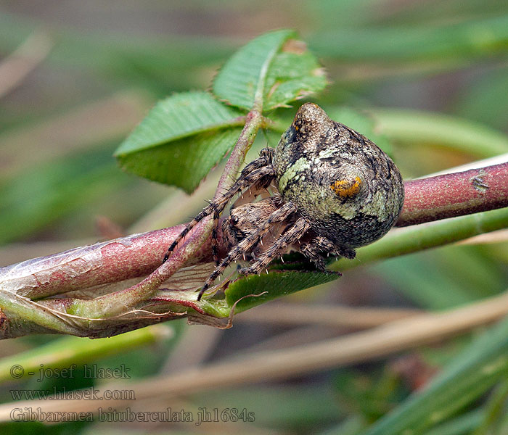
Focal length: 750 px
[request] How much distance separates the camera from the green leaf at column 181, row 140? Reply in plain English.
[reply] About 37 mm.
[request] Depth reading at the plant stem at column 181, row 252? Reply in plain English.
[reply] 32 mm.
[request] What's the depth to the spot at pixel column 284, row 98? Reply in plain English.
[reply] It's about 38 mm away.
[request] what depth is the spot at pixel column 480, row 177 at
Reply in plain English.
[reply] I'd estimate 33 mm.
